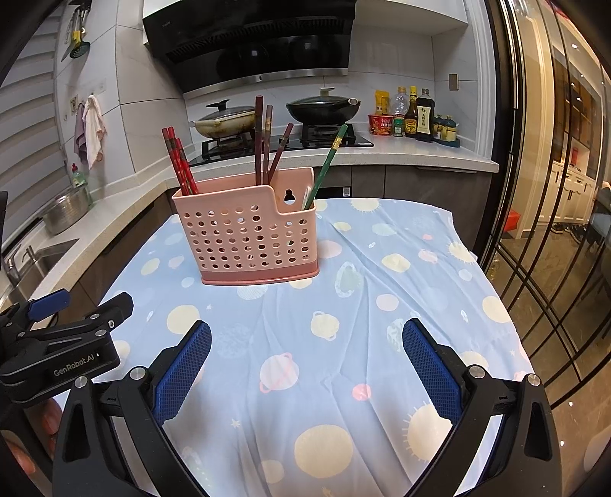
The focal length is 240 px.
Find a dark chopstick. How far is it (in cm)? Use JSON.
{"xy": [289, 126], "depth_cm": 28.7}
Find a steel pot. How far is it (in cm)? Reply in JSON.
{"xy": [323, 109], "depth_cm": 78.5}
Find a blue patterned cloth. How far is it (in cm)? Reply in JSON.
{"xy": [308, 399], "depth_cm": 20.2}
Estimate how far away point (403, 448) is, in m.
0.15
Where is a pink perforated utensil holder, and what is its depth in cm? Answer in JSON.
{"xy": [247, 235], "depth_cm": 29.5}
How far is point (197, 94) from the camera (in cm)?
96.2
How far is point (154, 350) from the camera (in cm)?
24.5
